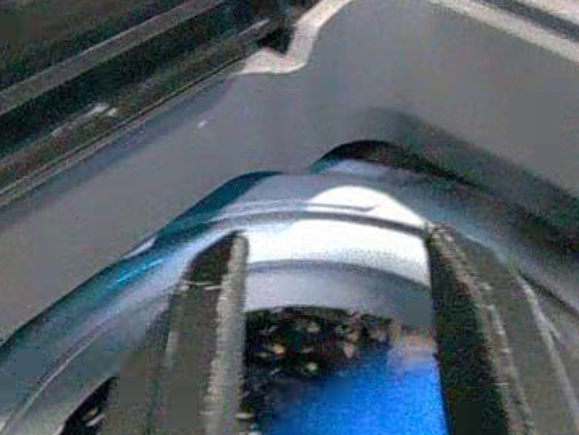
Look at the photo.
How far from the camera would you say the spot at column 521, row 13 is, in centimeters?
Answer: 30.7
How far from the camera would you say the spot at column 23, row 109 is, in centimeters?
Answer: 26.2
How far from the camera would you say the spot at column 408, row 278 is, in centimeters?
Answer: 42.3
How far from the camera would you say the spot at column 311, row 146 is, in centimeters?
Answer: 38.4
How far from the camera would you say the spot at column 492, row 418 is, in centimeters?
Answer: 7.6
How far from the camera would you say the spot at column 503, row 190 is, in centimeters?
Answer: 36.4
